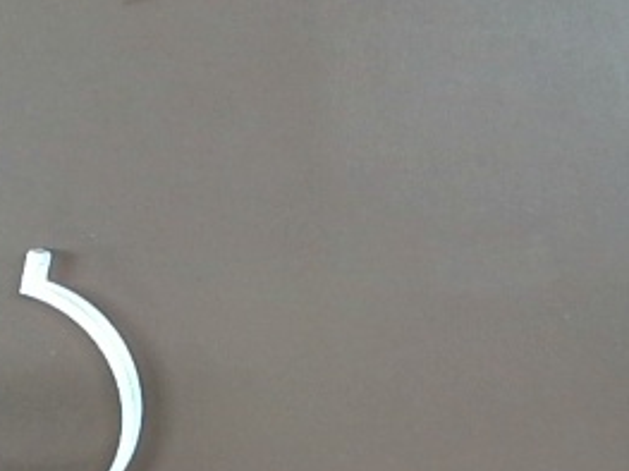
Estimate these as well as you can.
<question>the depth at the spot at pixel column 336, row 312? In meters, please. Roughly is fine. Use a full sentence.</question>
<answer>The spot at pixel column 336, row 312 sits 0.55 m from the camera.</answer>
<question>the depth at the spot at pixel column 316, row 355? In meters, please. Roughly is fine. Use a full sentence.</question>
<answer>The spot at pixel column 316, row 355 sits 0.55 m from the camera.</answer>
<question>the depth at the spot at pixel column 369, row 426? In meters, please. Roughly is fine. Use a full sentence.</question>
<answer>The spot at pixel column 369, row 426 sits 0.55 m from the camera.</answer>
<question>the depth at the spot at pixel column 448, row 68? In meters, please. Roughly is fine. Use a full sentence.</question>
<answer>The spot at pixel column 448, row 68 sits 0.54 m from the camera.</answer>
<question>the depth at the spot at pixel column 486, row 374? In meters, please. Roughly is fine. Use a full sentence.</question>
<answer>The spot at pixel column 486, row 374 sits 0.55 m from the camera.</answer>
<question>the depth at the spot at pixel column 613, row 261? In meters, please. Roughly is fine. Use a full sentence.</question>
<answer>The spot at pixel column 613, row 261 sits 0.54 m from the camera.</answer>
